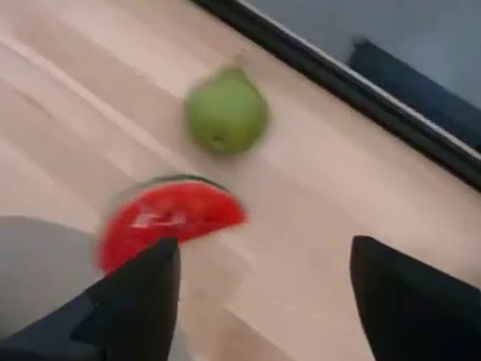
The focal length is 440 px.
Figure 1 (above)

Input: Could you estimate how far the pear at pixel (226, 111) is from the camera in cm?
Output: 39.5
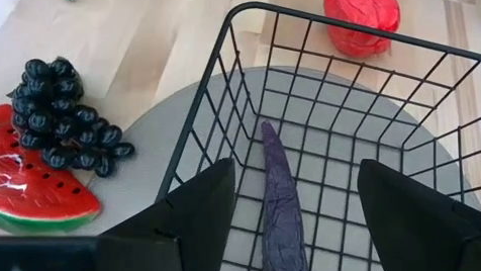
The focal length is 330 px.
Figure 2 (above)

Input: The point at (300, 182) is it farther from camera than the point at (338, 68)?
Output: no
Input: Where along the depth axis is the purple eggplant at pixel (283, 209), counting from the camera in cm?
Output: 26.6
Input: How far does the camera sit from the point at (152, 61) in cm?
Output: 37.3
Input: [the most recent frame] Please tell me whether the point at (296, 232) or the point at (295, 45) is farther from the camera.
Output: point at (295, 45)
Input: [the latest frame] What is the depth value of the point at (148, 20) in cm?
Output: 39.9
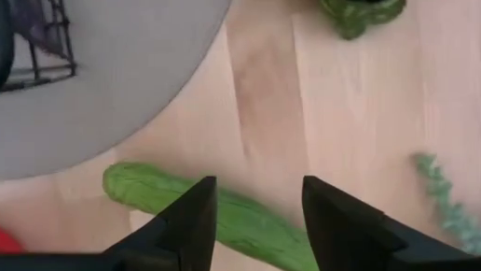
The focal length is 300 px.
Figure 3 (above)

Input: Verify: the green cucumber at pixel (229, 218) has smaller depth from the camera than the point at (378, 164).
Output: yes
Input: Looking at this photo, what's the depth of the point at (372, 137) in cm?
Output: 24.6
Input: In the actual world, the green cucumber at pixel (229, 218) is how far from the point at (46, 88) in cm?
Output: 15.7
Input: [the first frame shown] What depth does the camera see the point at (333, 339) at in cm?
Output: 42.2
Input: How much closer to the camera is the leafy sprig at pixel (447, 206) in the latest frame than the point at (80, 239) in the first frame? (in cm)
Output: 17.5
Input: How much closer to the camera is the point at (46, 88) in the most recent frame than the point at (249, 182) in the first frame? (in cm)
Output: 25.1
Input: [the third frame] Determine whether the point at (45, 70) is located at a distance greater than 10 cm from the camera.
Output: yes
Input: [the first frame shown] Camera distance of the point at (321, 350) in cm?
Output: 41.9
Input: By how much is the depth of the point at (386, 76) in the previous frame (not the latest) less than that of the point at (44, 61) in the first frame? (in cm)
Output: 9.6
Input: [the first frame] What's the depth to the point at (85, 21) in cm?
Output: 48.2
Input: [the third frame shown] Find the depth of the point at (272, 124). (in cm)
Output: 23.3
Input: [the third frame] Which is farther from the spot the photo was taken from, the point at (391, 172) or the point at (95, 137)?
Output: point at (391, 172)
